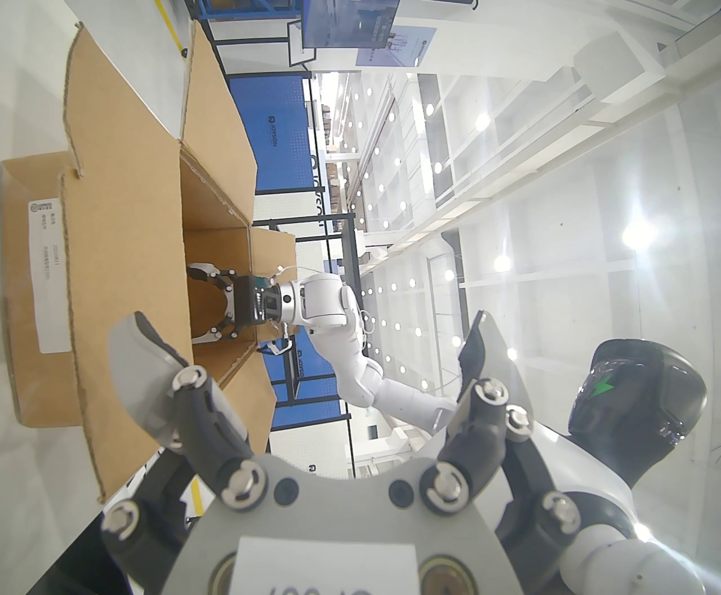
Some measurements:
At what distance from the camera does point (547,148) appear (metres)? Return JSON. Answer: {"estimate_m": 3.45}
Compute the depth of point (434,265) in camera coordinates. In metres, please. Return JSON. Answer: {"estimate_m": 5.67}
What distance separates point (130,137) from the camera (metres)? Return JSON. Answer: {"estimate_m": 0.15}
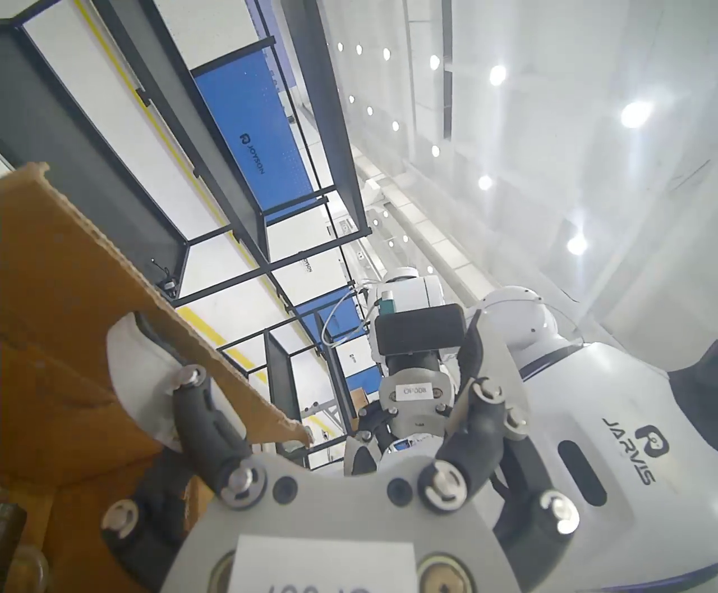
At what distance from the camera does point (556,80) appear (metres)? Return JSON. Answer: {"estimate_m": 2.97}
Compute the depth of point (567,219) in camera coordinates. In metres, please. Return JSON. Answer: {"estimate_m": 3.79}
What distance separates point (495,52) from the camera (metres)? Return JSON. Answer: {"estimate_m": 3.32}
